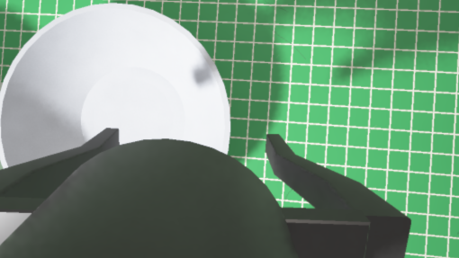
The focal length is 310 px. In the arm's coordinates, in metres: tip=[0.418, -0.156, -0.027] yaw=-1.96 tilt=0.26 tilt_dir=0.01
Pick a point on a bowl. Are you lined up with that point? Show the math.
Bowl: at (109, 84)
Going straight down, the gripper lands at: (204, 132)
Gap right in the image: about -0.067 m
Gap up in the image: about 0.027 m
Image right, in the arm's axes = (cos(yaw), sin(yaw)) = (cos(-1.96), sin(-1.96)) = (-0.379, -0.925)
Image up, in the arm's axes = (-sin(yaw), cos(yaw)) = (0.925, -0.379)
Move = gap right * image right + gap up * image up = -0.067 * (-0.379, -0.925) + 0.027 * (0.925, -0.379) = (0.050, 0.052) m
New position = tip + move = (0.418, -0.156) + (0.050, 0.052) = (0.468, -0.104) m
Distance to move = sqrt(0.050^2 + 0.052^2) = 0.072 m
Lined up (within 0.02 m)? 0.072 >= 0.02, so no
